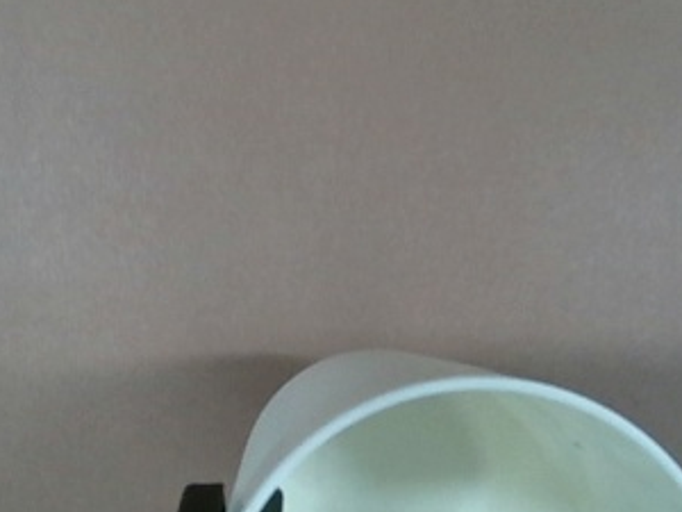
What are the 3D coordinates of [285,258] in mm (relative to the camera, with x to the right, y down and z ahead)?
(-15, 0, 229)

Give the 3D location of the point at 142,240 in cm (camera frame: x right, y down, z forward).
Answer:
(-5.2, -0.4, 22.6)

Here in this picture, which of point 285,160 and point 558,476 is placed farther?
point 285,160

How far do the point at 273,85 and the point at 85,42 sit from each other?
5.1 cm

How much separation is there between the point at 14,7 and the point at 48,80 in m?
0.022

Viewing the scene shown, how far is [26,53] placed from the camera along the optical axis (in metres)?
0.225

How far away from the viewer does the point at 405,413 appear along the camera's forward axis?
21.1 cm

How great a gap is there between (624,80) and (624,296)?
0.189ft

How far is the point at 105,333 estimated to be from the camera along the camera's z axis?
22.4 centimetres

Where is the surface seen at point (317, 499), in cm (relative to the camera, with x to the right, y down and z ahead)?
(-0.6, 5.8, 21.3)

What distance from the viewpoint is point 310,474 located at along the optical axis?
212mm

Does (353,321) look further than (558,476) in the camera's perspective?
Yes

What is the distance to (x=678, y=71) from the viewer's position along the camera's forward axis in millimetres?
241

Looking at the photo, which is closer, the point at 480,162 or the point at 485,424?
the point at 485,424

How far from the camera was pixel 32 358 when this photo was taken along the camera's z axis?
22.2 cm

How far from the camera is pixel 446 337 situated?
0.761 feet

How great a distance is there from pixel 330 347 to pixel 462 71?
81mm

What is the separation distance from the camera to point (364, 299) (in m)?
0.230

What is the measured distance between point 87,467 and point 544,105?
152 mm

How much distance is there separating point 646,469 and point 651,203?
0.104 meters

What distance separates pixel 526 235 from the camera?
235mm
